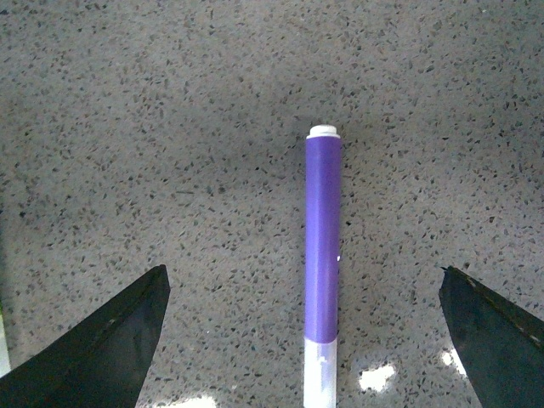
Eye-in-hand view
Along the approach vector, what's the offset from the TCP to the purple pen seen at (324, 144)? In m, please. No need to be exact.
0.07 m.
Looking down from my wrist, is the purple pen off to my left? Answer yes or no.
No.
